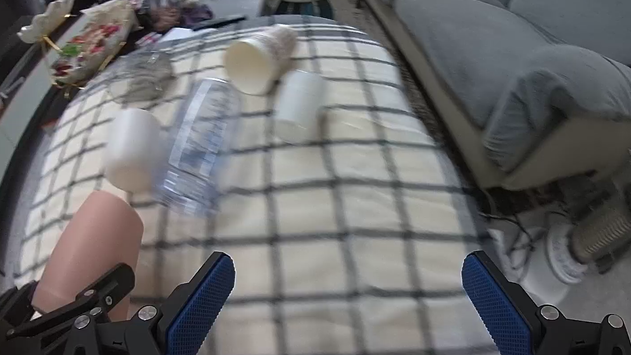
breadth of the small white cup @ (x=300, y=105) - 4.6 cm.
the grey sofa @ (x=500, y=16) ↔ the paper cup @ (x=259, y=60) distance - 99.4 cm.
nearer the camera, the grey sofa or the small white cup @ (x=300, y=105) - The small white cup.
